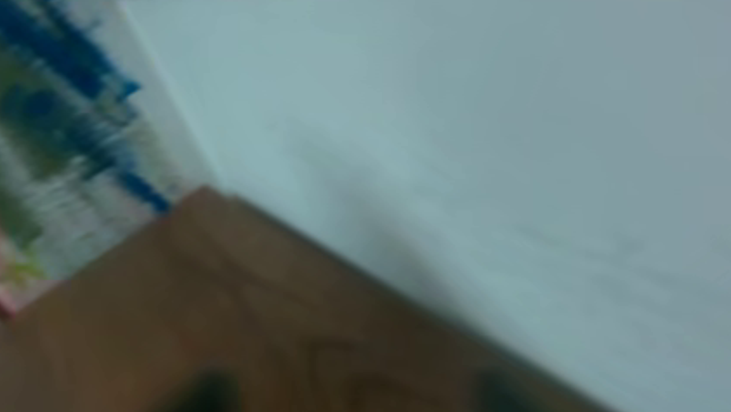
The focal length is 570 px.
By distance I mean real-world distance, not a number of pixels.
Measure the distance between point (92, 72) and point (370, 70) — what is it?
0.636 metres

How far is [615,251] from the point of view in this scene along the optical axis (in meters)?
0.381

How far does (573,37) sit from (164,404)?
0.563 meters

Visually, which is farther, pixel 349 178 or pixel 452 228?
pixel 349 178

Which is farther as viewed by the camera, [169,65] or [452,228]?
[169,65]

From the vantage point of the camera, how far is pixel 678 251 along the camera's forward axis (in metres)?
0.342

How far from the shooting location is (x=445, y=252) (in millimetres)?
553

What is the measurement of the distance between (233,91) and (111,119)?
32.1cm

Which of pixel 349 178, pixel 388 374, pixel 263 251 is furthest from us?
pixel 263 251

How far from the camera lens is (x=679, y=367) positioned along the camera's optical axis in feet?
1.283

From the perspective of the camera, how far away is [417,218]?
55.9 cm

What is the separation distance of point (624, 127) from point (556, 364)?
0.262m

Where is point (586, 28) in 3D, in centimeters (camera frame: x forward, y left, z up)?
(30.6, -11.8, 9.5)

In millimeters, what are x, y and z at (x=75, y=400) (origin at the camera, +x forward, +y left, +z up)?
(685, 361, -242)

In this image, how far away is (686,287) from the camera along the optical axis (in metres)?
0.351

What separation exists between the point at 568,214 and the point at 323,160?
0.326 m

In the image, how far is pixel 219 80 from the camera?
0.778m

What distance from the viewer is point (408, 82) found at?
45.2cm

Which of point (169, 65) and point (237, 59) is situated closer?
point (237, 59)

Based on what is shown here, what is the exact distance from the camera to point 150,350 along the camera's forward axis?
716mm

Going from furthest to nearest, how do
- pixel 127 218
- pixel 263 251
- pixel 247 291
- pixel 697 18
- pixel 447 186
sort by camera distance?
1. pixel 127 218
2. pixel 263 251
3. pixel 247 291
4. pixel 447 186
5. pixel 697 18

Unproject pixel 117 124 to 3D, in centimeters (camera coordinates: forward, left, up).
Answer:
(95.8, 43.2, 14.2)

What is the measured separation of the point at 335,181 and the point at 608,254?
1.124 feet
